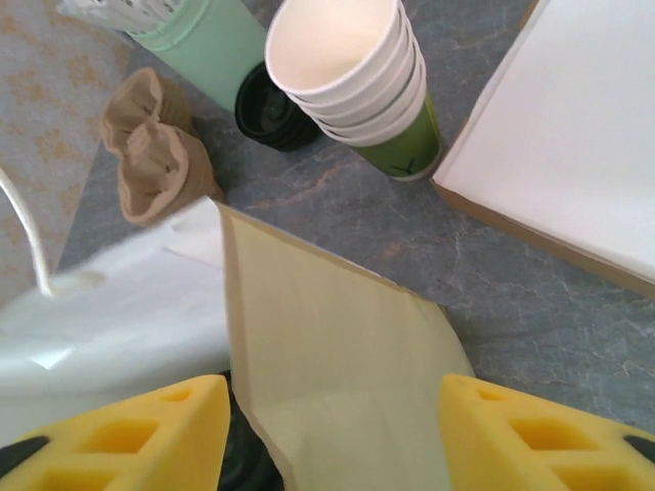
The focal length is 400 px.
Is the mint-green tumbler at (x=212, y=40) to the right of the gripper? No.
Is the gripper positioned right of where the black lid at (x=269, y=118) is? Yes.
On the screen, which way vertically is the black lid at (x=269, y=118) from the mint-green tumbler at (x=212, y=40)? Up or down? Down.
